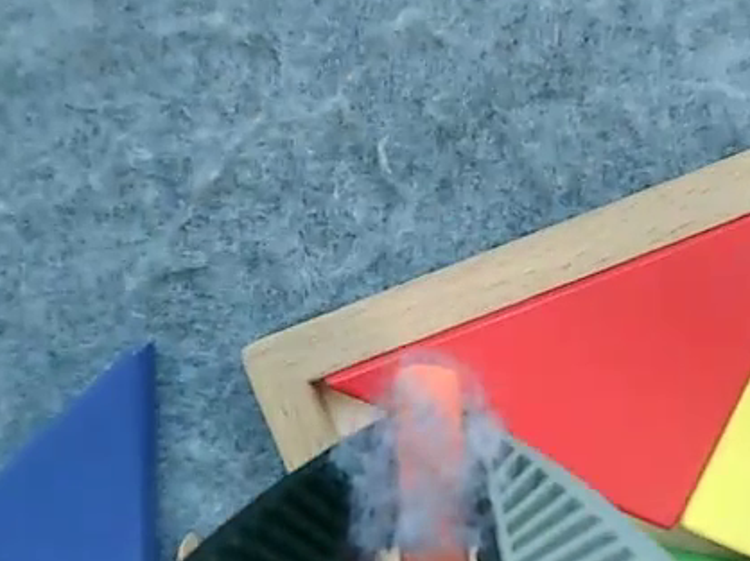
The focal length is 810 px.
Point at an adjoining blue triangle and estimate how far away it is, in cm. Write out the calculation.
Pixel: (63, 518)
Edge pixels: (46, 428), (155, 537)
Size in pixels = √((155 − 46)² + (537 − 428)²) = 154 px
True size ≈ 2.7 cm
Depth = focal length × true size ÷ size in pixels = 810 × 2.7 ÷ 154 = 14.2 cm
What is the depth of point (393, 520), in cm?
11.1
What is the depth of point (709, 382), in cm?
14.2
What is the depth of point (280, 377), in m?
0.142
